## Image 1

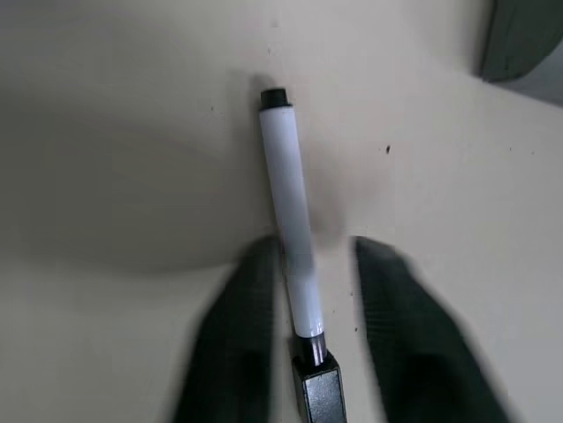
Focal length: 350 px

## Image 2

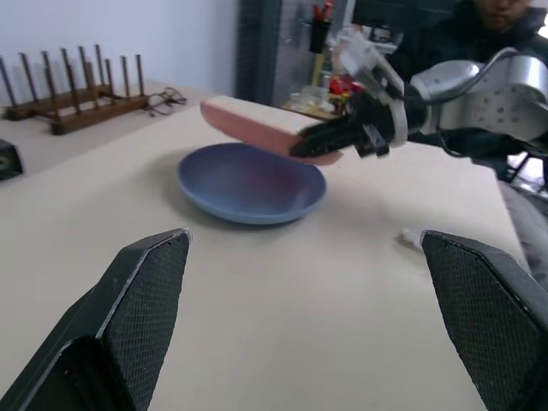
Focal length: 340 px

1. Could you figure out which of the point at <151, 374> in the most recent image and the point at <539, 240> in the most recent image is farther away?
The point at <539, 240> in the most recent image.
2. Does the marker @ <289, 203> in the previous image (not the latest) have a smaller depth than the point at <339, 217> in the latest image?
Yep.
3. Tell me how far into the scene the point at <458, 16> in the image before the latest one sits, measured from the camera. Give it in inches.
Approximately 4.2 in.
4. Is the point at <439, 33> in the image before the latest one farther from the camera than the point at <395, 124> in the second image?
Nope.
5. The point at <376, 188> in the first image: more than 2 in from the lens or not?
Yep.
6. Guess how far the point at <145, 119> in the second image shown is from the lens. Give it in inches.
Approximately 23.6 in.
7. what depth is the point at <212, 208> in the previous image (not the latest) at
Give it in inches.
Approximately 3.9 in.
